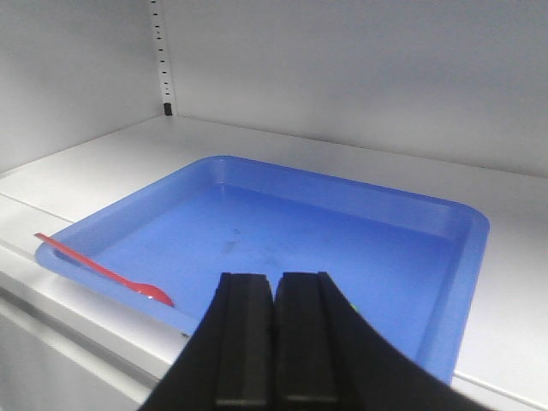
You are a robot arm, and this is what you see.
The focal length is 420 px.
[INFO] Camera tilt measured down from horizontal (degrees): 28°
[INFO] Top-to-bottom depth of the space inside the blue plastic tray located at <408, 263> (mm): 30 millimetres
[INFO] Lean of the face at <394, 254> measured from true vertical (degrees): 90°
